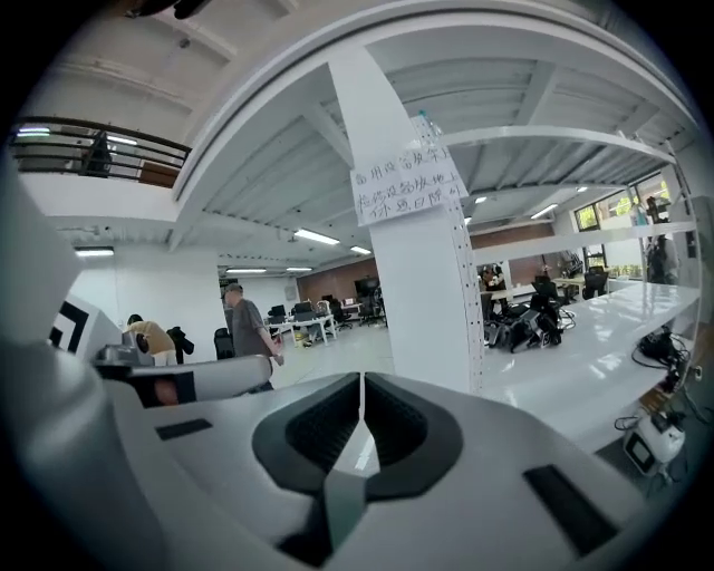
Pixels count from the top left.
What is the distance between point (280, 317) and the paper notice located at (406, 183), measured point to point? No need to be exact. 5.3m
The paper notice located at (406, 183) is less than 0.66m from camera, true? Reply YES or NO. YES
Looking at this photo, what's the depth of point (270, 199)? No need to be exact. 2.1m
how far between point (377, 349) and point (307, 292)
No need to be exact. 3.6m
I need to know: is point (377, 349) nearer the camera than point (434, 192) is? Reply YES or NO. NO
